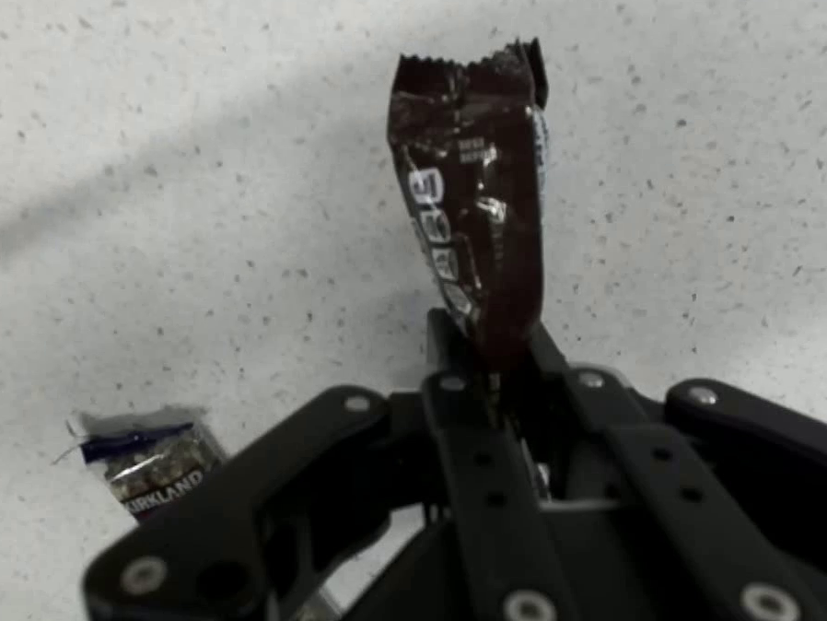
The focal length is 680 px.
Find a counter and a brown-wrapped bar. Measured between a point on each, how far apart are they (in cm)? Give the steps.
Counter: pixel (733, 215), depth ≈ 18.8 cm
Brown-wrapped bar: pixel (481, 197), depth ≈ 12.5 cm
Offset in the image plane ≈ 8.1 cm
Depth offset = 18.8 − 12.5 = 6.3 cm
Distance = √(offset in the image plane² + depth offset²) = √(8.1² + 6.3²) = 10.3 cm
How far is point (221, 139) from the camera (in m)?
0.188
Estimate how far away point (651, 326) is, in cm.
20.4
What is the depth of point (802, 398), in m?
0.210
